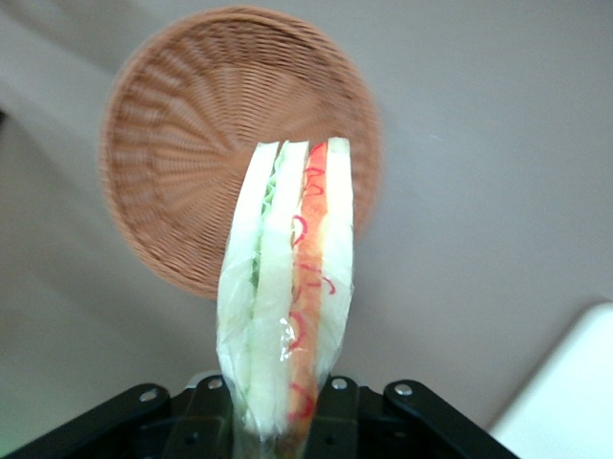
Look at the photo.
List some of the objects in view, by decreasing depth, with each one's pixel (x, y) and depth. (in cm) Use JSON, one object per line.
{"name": "brown wicker basket", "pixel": [187, 115], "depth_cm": 41.8}
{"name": "white rectangular object", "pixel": [565, 411], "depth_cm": 41.2}

